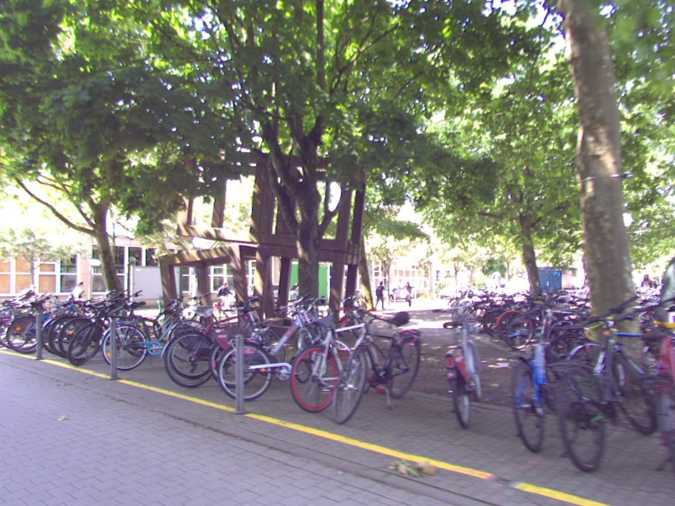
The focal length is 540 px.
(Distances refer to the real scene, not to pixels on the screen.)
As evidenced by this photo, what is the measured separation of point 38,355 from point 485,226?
30.3m

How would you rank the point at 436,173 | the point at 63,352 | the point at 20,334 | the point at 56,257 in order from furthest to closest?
1. the point at 56,257
2. the point at 436,173
3. the point at 20,334
4. the point at 63,352

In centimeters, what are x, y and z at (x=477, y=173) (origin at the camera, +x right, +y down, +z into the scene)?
(307, -169, 1170)

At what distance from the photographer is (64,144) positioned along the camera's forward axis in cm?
773

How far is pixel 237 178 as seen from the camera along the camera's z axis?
7392mm

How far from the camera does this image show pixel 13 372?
8615 millimetres

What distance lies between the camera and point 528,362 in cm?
867

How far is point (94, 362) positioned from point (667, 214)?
155ft

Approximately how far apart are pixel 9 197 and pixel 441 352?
14575 millimetres

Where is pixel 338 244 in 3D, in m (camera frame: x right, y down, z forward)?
(0.03, -0.20, 12.94)

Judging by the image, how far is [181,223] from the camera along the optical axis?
45.0 feet

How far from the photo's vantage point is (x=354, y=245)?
14.2m

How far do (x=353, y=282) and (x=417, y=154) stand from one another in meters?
7.58

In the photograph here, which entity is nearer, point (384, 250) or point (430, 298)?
point (384, 250)

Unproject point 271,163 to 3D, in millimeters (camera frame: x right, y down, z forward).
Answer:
(-1272, -1679, 10582)

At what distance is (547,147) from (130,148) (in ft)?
29.5

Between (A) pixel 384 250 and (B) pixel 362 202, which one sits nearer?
(B) pixel 362 202

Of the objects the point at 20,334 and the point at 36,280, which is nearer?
the point at 20,334

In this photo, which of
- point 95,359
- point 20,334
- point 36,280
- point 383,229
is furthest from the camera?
point 36,280

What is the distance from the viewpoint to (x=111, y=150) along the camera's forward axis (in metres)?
6.96

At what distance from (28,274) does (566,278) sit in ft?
141

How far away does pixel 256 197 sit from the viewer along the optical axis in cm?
1336

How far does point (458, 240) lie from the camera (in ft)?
121
